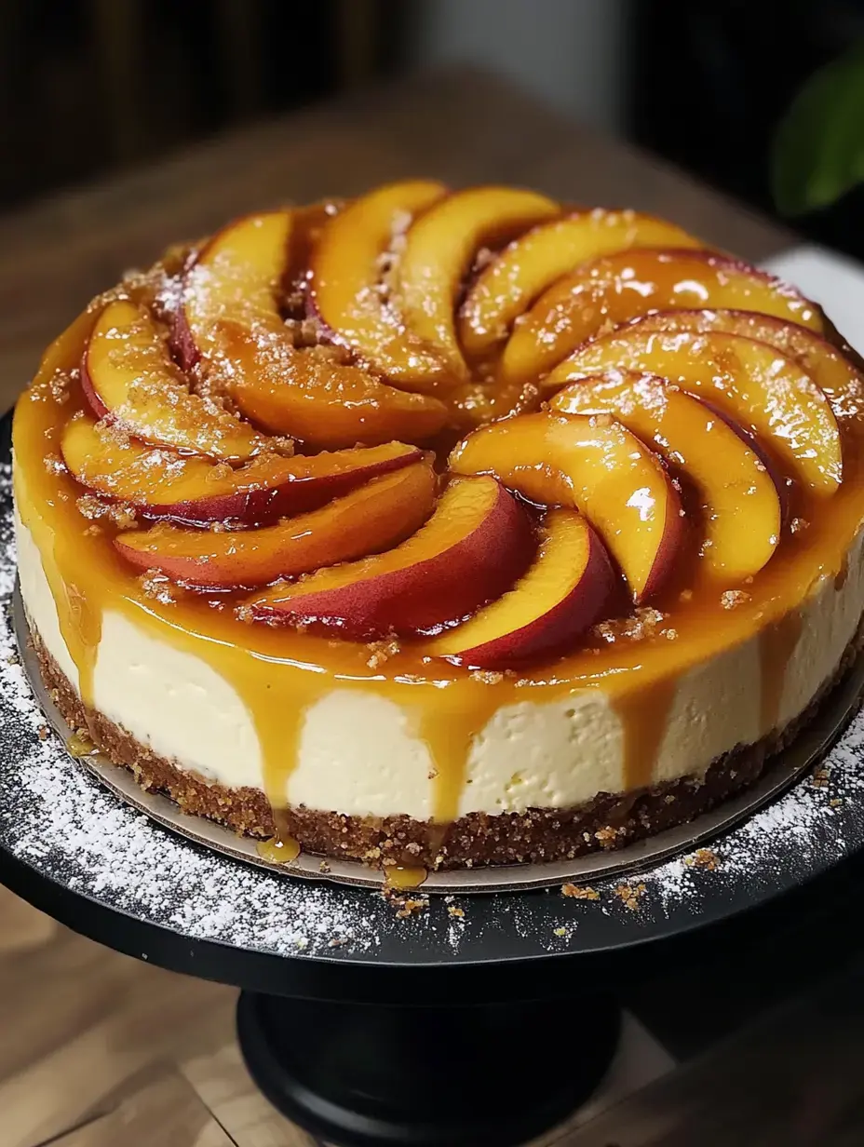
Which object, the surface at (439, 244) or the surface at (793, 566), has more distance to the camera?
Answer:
the surface at (439, 244)
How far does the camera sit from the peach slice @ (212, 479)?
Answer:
49.7 cm
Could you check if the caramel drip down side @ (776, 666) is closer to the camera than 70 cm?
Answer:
yes
